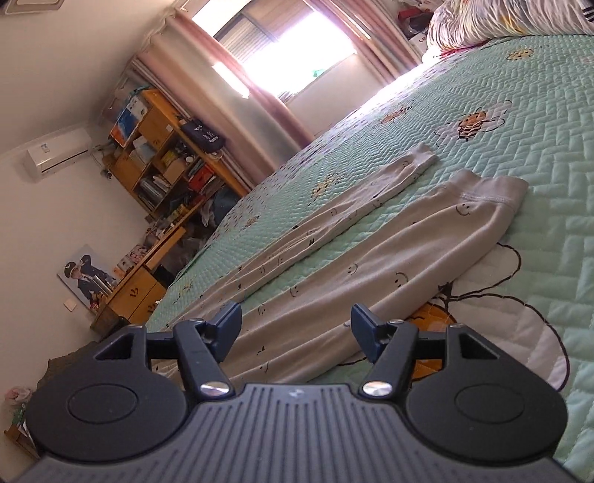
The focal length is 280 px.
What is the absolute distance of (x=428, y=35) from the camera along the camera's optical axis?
41.47 inches

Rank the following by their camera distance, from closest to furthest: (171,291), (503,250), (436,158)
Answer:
(503,250)
(436,158)
(171,291)

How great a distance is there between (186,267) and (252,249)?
0.701 metres

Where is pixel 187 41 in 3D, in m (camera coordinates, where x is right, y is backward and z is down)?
(-1.057, -1.980, -1.921)

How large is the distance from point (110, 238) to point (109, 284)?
0.546 m

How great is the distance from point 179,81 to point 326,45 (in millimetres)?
1561

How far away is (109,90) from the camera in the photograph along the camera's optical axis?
2.228 meters

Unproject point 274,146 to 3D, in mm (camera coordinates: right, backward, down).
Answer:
(-211, -2380, -868)

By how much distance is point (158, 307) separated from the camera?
38.93 inches

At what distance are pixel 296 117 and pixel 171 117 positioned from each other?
114.6cm

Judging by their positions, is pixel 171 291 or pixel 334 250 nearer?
pixel 334 250

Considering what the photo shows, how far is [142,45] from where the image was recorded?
2016mm

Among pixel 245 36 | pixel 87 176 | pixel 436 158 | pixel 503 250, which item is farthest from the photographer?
pixel 245 36

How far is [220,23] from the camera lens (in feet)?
8.011

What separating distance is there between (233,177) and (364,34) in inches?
68.29

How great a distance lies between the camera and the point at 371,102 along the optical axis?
48.32 inches

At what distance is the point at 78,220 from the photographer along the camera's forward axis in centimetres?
188.4

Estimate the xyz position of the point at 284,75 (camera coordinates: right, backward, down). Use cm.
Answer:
(-15.5, -261.5, -181.5)

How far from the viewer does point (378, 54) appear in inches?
72.96

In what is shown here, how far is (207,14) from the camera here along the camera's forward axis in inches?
82.54

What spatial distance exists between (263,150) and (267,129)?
20.0cm

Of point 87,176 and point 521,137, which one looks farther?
point 87,176
